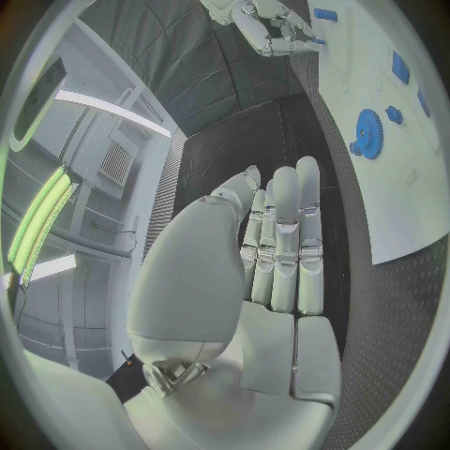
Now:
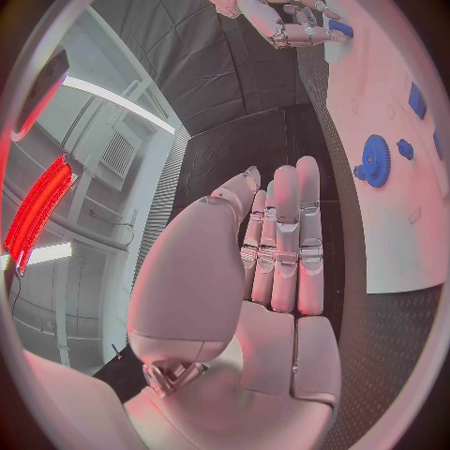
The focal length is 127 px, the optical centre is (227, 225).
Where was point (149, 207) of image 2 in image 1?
[150, 212]
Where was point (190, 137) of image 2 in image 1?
[187, 138]
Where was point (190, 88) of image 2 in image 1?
[184, 90]
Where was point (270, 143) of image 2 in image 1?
[266, 136]
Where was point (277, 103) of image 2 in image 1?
[271, 96]
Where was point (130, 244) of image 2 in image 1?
[134, 250]
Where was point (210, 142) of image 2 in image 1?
[207, 142]
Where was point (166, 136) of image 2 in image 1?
[162, 140]
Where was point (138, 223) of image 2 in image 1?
[140, 229]
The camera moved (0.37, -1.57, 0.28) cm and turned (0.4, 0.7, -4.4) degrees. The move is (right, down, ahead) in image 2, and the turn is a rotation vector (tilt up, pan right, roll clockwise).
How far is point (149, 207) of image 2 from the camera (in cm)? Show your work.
In image 1: (150, 212)
Lens distortion: too large to triangulate
Estimated depth ~ 138.4 cm
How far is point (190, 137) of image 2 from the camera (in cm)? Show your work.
In image 1: (187, 138)
Lens distortion: too large to triangulate
Estimated depth ~ 132.3 cm
